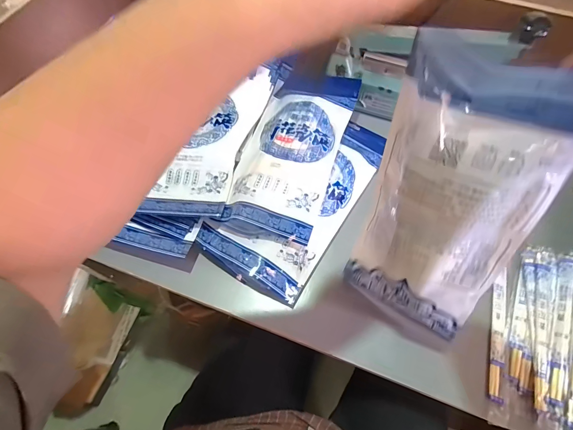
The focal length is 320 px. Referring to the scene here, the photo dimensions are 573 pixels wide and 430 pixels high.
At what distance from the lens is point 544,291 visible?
1.322 feet

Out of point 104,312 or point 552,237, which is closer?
point 552,237

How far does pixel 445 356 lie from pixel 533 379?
100 millimetres

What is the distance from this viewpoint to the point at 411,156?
0.24 m

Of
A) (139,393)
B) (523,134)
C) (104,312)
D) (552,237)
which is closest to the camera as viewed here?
(523,134)

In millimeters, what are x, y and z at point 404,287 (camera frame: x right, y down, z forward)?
(126, 78, 333)

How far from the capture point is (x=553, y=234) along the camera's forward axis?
0.53 m

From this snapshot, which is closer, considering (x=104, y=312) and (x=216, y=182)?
(x=216, y=182)

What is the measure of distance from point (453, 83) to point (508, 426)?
0.40 meters

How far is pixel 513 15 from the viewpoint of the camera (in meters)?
0.42

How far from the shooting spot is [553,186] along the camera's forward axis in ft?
0.70

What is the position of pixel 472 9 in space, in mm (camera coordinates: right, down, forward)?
(255, -281, 439)

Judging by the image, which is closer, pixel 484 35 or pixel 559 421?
pixel 559 421

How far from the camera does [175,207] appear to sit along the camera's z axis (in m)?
0.45

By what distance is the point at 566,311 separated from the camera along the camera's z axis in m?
0.38

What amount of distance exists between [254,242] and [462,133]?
290 millimetres

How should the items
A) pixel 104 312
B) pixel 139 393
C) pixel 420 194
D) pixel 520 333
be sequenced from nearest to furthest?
1. pixel 420 194
2. pixel 520 333
3. pixel 104 312
4. pixel 139 393

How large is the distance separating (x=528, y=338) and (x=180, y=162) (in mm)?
529

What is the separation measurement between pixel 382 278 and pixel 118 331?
821mm

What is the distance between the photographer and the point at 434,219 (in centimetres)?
25.4

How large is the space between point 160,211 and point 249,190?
4.95 inches

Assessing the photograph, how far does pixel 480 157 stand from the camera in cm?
20.8

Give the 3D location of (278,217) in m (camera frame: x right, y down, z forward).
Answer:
(-0.010, 0.004, 0.425)
